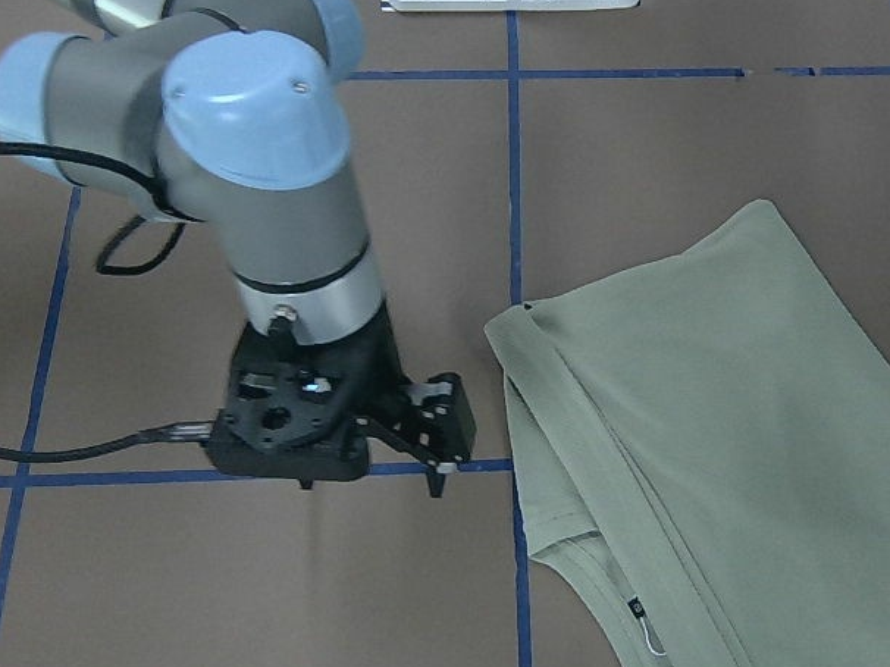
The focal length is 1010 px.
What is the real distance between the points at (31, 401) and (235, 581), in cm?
23.9
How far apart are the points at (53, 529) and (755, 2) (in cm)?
81.8
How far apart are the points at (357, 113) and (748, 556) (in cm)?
54.5
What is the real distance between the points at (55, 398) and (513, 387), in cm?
38.0
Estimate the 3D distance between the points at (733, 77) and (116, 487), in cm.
67.5
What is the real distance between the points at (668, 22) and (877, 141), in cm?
24.2
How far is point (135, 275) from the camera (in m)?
0.882
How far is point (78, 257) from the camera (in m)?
0.898
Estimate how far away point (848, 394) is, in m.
0.854
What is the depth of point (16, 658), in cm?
75.4
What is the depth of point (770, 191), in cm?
95.7
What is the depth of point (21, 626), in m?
0.762
